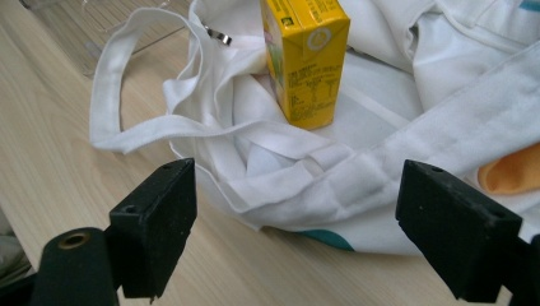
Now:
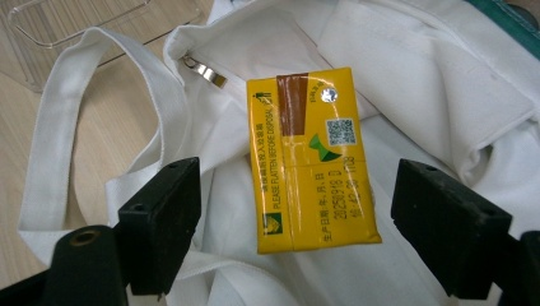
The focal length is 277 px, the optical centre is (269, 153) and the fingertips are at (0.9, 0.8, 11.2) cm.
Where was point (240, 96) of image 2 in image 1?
[244, 45]
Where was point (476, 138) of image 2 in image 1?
[405, 22]
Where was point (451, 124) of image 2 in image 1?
[389, 24]
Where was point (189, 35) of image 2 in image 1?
[205, 2]
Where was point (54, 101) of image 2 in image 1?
[104, 74]
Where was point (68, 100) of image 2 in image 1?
[113, 74]
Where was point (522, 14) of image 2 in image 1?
out of view
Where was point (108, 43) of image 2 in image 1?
[143, 30]
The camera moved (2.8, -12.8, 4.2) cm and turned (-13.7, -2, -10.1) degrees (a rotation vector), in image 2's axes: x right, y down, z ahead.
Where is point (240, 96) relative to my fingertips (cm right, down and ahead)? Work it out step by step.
Same point in image 1: (244, 45)
Lens distortion: small
Corrected for the turn = (244, 45) rotated by (13.7, 2, 10.1) degrees = (279, -43)
Disparity in y = -43 - 96 = -139 px
Pixels from centre = -43 - 153 = -196 px
Depth = (focal length · move down - pixels from centre · move ahead) / disparity = (277 · (-12.8) - (-196) · 4.2) / (-139) = (-3545.6 - (-823.2)) / (-139) = -2722.4 / (-139) = 19.6 cm
Right of the camera = (x - centre x) · depth / focal length = (240 - 269) · 19.6 / 277 = -2.1 cm
Down from the camera = (y - centre y) · depth / focal length = (96 - 153) · 19.6 / 277 = -4.0 cm
From the fingertips = (right, down, depth) - fingertips = (-2.1, -4.0, 19.6) - (0.9, 0.8, 11.2) = (-3.0, -4.8, 8.4) cm
Would closing now pinch that exact spot? no
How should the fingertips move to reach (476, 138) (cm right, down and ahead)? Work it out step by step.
Same point in image 1: (405, 22)
Lens distortion: small
Corrected for the turn = (405, 22) rotated by (13.7, 2, 10.1) degrees = (470, -41)
Disparity in y = -41 - 138 = -179 px
Pixels from centre = -41 - 153 = -194 px
Depth = (focal length · move down - pixels from centre · move ahead) / disparity = (277 · (-12.8) - (-194) · 4.2) / (-179) = (-3545.6 - (-814.8)) / (-179) = -2730.8 / (-179) = 15.3 cm
Right of the camera ≈ 11.6 cm
Down from the camera ≈ -0.9 cm
From the fingertips = (right, down, depth) - fingertips = (11.6, -0.9, 15.3) - (0.9, 0.8, 11.2) = (10.7, -1.7, 4.1) cm
Would closing now pinch that exact spot? no
